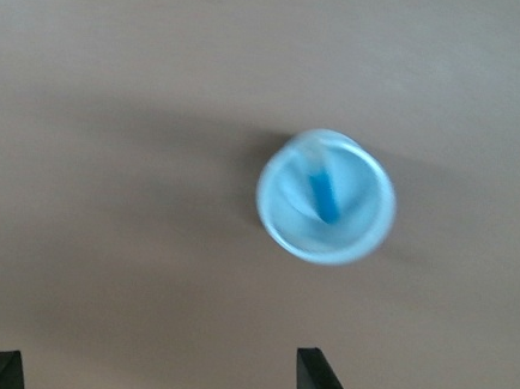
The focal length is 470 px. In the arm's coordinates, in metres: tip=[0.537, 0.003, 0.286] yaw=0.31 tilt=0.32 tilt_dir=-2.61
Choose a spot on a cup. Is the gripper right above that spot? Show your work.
Cup: pixel (284, 223)
Going straight down, the gripper lands at: (270, 195)
Error right in the image ≈ 0.020 m
Error up in the image ≈ -0.010 m
Image right, in the arm's axes = (cos(yaw), sin(yaw)) = (cos(0.31), sin(0.31)) = (0.952, 0.305)
Image up, in the arm's axes = (-sin(yaw), cos(yaw)) = (-0.305, 0.952)
Move = error right × image right + error up × image up = 0.020 × (0.952, 0.305) + (-0.010) × (-0.305, 0.952) = (0.022, -0.003) m
Goal = tip + move = (0.537, 0.003) + (0.022, -0.003) = (0.559, 0.000) m
Length of the move = √(0.022² + (-0.003)²) = 0.022 m
Lined up (within 0.02 m)? 0.022 ≥ 0.02, so no
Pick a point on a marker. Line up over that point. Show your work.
Marker: pixel (326, 195)
Going straight down, the gripper lands at: (270, 195)
Error right in the image ≈ 0.051 m
Error up in the image ≈ 0.012 m
Image right, in the arm's axes = (cos(yaw), sin(yaw)) = (cos(0.31), sin(0.31)) = (0.952, 0.305)
Image up, in the arm's axes = (-sin(yaw), cos(yaw)) = (-0.305, 0.952)
Move = error right × image right + error up × image up = 0.051 × (0.952, 0.305) + 0.012 × (-0.305, 0.952) = (0.045, 0.027) m
Goal = tip + move = (0.537, 0.003) + (0.045, 0.027) = (0.582, 0.030) m
Length of the move = √(0.045² + 0.027²) = 0.052 m
Lined up already (within 0.02 m)? 0.052 ≥ 0.02, so no
